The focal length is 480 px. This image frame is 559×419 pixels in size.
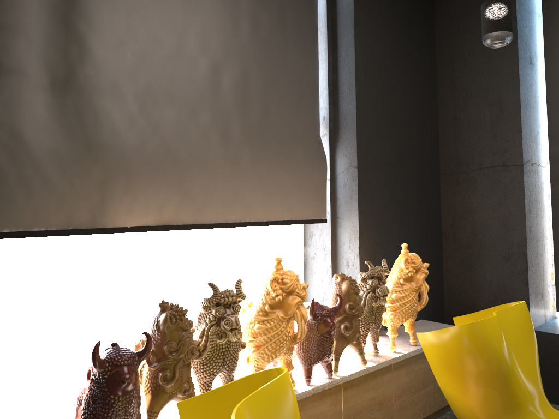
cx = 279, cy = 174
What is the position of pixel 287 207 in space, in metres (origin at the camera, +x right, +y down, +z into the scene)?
(0.05, 0.22, 3.21)

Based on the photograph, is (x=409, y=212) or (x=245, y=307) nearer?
(x=245, y=307)

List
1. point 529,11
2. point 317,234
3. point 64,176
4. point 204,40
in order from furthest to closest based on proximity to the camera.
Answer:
point 529,11
point 317,234
point 204,40
point 64,176

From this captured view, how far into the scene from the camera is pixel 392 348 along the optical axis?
2927mm

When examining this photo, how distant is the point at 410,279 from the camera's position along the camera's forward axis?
2944 millimetres

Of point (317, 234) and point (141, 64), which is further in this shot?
point (317, 234)

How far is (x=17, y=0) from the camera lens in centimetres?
218

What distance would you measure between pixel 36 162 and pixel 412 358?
242 cm

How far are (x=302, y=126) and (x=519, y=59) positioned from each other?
1.78 meters

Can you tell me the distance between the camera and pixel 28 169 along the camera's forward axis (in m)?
2.16

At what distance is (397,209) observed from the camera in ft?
12.0

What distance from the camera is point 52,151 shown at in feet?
7.34

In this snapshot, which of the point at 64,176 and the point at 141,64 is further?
the point at 141,64

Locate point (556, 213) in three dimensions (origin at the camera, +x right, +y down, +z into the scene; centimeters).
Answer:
(219, 31, 382)

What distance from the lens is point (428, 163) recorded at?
401 cm

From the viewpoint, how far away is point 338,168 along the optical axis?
11.5 ft

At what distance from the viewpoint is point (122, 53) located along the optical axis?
248 centimetres

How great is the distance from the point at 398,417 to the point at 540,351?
1321mm

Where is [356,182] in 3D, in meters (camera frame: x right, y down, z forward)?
(0.54, 0.06, 3.38)

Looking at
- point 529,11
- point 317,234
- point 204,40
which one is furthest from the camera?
point 529,11

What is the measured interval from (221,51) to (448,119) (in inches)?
84.2

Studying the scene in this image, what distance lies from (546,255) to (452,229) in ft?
2.36

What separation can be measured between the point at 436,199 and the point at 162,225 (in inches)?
96.2
